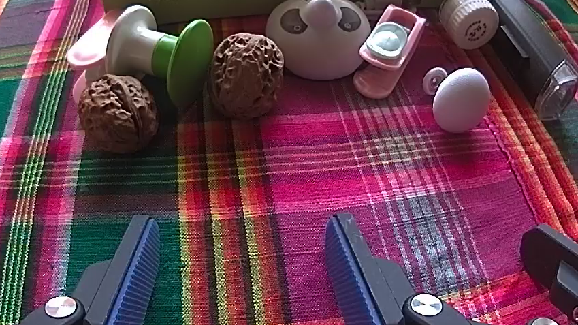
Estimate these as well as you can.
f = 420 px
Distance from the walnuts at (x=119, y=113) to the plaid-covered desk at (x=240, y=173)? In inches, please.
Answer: 1.8
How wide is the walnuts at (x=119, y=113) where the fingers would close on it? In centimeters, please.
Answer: 2.8
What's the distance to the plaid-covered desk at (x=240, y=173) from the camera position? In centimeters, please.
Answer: 14.2
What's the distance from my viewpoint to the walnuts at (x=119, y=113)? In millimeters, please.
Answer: 134
